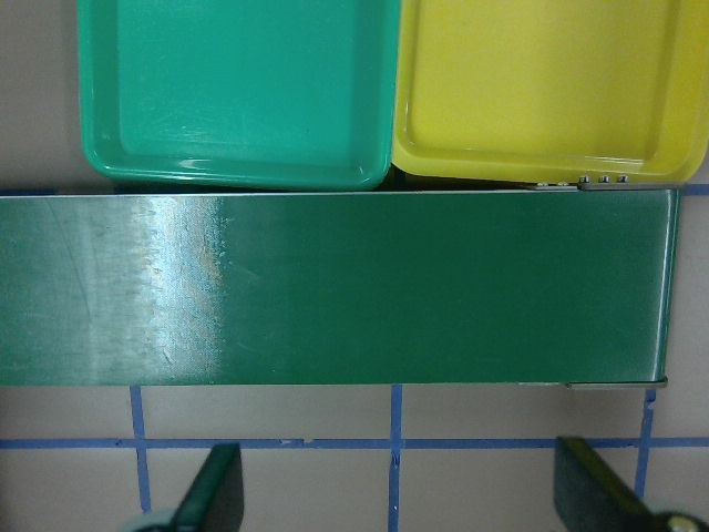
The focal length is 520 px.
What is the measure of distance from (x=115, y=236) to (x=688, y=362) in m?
0.509

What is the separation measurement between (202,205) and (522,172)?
250 mm

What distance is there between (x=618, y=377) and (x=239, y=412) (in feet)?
1.085

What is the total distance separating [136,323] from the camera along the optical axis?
0.399 metres

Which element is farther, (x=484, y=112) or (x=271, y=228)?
(x=484, y=112)

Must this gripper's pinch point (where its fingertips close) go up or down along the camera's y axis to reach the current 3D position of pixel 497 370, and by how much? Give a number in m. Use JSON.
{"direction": "down", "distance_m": 0.024}

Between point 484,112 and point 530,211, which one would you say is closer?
point 530,211

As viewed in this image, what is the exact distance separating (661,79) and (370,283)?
11.70 inches

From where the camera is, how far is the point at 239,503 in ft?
0.472

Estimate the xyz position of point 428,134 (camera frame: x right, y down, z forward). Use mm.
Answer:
(60, -111, 436)

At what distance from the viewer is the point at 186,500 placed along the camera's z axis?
116mm

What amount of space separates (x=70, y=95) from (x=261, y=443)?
0.353 m

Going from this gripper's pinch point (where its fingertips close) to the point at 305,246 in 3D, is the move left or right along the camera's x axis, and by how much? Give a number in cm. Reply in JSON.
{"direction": "left", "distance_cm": 5.0}

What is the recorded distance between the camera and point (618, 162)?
0.436m

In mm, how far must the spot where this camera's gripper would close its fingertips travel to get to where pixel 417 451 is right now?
358

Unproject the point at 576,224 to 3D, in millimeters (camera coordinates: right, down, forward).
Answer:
(162, -31, 381)

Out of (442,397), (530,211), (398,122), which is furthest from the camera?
(442,397)

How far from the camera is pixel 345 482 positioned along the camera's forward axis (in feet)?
1.644

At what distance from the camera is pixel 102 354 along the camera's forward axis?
40.3 cm

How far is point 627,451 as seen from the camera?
1.618ft

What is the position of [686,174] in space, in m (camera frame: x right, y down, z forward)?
(0.263, -0.073, 0.410)

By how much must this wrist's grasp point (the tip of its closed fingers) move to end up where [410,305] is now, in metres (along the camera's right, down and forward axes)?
(0.029, -0.028, 0.233)

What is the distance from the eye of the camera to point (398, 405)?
0.485m

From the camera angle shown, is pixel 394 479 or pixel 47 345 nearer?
pixel 47 345

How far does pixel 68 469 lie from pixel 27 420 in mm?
62

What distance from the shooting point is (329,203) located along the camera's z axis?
0.380 meters

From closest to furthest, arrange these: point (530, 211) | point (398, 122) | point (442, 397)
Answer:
1. point (530, 211)
2. point (398, 122)
3. point (442, 397)
